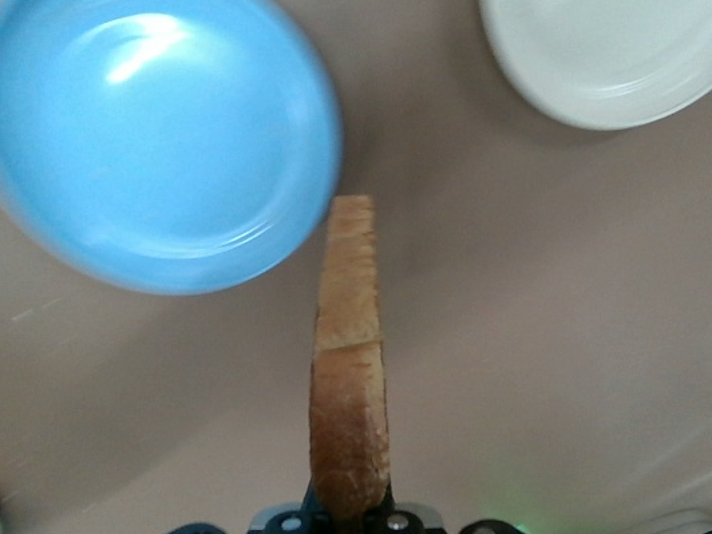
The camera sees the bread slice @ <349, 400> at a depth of 116 mm.
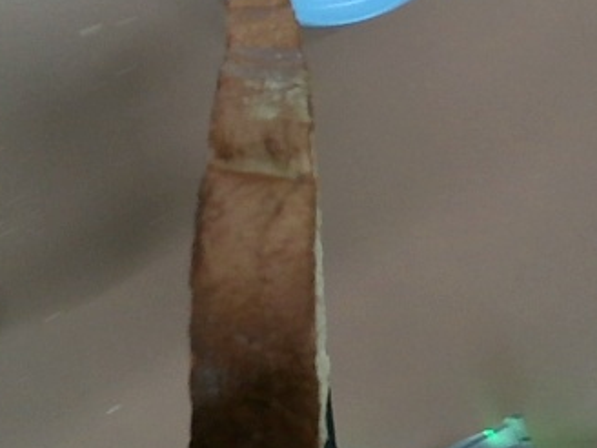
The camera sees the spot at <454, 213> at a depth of 573 mm.
